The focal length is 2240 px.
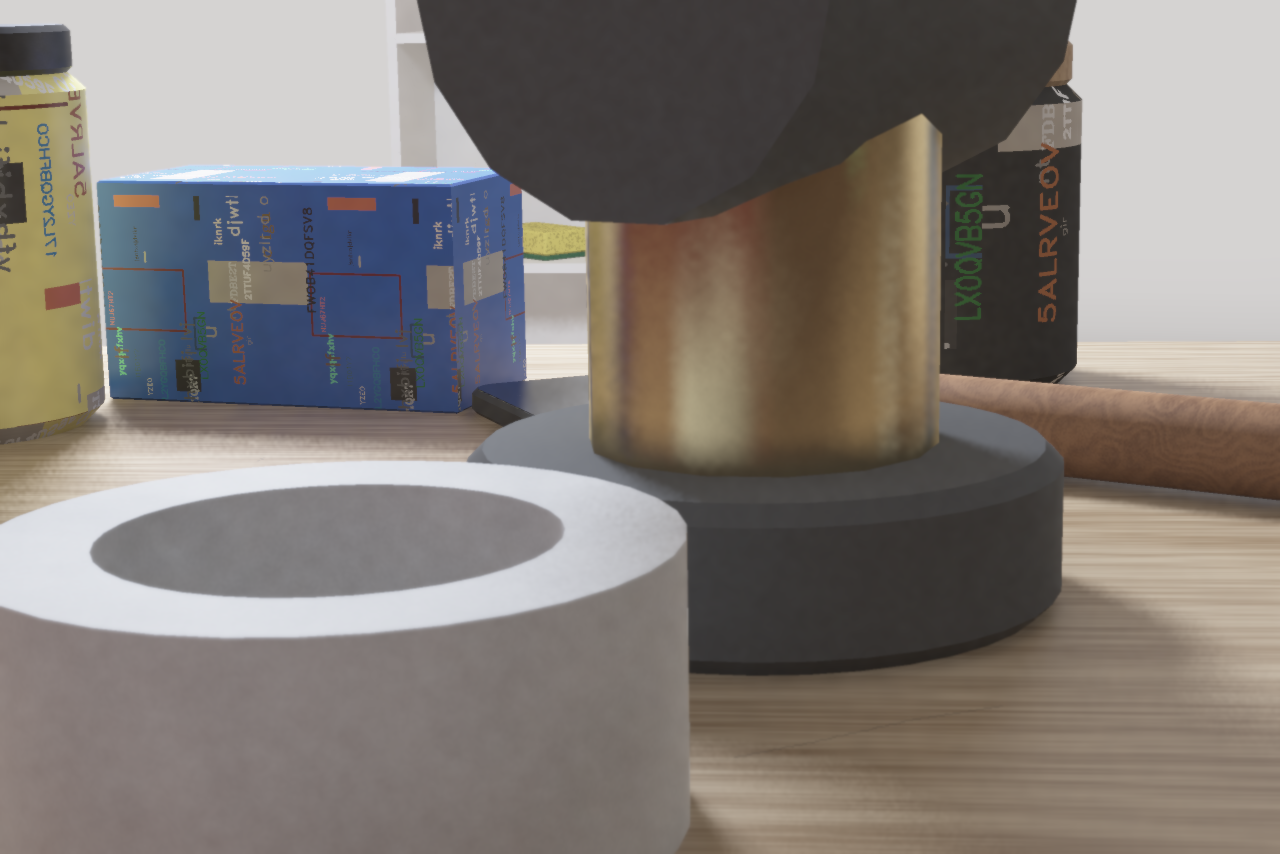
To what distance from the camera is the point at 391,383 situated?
726 millimetres

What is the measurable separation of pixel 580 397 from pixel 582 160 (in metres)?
0.260

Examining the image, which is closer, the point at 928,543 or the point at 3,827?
the point at 3,827

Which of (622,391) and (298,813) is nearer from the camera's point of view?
(298,813)

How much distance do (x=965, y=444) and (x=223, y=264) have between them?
1.075ft

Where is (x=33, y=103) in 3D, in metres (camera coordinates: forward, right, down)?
(0.671, -0.182, -0.097)

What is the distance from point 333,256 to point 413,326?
3.5cm

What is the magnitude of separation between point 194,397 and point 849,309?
0.349 m

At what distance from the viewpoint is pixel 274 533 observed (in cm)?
39.8

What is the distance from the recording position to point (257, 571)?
398mm

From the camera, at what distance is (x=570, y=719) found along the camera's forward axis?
32.5 centimetres

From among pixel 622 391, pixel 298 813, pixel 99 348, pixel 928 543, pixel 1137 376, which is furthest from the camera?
pixel 1137 376

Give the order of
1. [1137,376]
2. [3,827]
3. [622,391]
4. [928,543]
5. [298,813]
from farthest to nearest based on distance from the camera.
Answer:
[1137,376]
[622,391]
[928,543]
[3,827]
[298,813]

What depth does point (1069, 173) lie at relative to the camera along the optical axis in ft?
2.400

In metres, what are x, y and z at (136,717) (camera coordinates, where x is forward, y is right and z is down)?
(0.312, -0.070, 0.040)

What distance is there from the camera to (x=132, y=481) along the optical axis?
2.067 ft

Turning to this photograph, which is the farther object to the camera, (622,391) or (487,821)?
(622,391)

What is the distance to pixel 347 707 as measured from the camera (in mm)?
309

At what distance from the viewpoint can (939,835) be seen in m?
0.359

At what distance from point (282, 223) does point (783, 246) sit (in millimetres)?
313

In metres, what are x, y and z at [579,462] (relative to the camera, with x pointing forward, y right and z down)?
(0.477, -0.013, 0.008)

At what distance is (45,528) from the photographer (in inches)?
14.59

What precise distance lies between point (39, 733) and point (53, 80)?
0.401 meters
